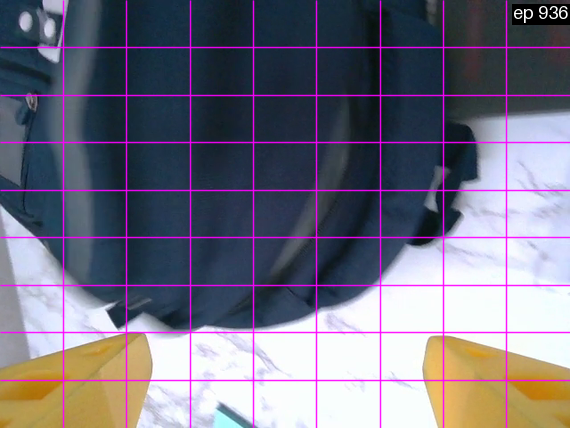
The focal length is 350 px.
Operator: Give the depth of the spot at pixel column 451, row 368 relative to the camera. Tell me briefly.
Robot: Around 7.8 cm.
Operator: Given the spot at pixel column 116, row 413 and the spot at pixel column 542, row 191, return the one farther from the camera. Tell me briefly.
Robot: I'd go with the spot at pixel column 542, row 191.
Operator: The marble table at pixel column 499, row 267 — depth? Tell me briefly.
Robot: That's 19.3 cm.
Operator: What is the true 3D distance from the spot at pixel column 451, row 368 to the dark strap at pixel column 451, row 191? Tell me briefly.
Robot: Roughly 13.2 cm in a straight line.
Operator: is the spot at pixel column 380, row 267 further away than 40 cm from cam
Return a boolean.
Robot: false
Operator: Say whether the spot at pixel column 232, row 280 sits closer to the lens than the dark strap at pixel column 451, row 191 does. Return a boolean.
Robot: true
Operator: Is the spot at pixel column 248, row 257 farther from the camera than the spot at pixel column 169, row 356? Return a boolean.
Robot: false
